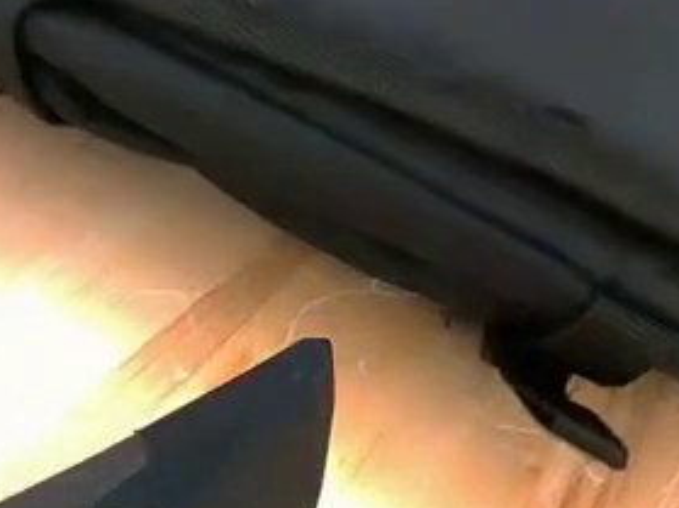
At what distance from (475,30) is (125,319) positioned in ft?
0.379

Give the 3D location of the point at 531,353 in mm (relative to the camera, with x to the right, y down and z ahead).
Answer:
(55, 28, 219)

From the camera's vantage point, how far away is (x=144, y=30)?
184 mm

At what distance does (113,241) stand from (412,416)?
3.76 inches

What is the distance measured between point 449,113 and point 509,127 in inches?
0.54

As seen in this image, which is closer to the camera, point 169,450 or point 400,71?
point 169,450

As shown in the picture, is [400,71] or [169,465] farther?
[400,71]

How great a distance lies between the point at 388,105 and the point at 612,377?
0.331 ft

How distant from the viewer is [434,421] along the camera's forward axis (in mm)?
217

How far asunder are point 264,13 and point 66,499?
5.10 inches

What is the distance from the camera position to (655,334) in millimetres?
181

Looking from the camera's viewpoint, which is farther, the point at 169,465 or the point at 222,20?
the point at 222,20

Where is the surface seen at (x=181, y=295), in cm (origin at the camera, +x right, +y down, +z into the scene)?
(-4.2, 1.1, 22.3)

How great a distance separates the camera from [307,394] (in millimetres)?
92

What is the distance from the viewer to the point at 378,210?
0.608ft

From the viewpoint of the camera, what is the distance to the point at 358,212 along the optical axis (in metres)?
0.188

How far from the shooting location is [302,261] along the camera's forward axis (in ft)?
0.791

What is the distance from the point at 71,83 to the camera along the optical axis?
204 mm

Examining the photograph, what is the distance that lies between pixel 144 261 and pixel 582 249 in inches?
4.71

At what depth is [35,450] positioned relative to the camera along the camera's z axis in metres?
0.187

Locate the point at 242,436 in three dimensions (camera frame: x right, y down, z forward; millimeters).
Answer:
(-9, 17, 76)
